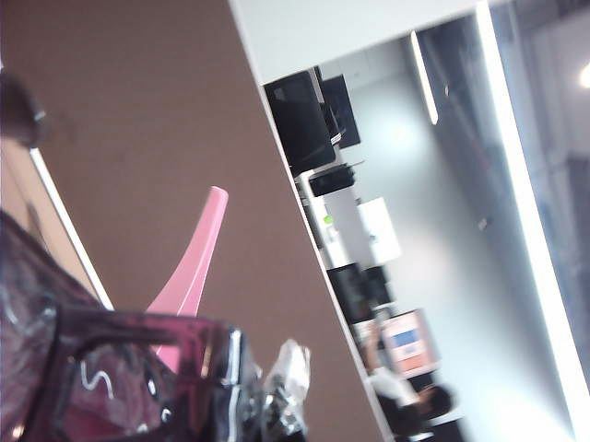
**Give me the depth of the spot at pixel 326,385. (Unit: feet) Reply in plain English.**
The camera is 2.1ft from the spot at pixel 326,385.

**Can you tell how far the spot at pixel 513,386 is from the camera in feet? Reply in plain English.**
I'd estimate 13.2ft.

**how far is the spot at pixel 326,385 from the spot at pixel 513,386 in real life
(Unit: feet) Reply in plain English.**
Just about 13.6ft.

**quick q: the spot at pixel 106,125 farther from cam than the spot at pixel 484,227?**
No.

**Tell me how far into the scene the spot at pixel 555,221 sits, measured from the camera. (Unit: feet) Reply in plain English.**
Estimated at 12.4ft.

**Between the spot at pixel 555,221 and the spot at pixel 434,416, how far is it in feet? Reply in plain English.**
Estimated: 7.1ft.

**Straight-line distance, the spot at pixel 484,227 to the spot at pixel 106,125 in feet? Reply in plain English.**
Straight line: 13.8ft.

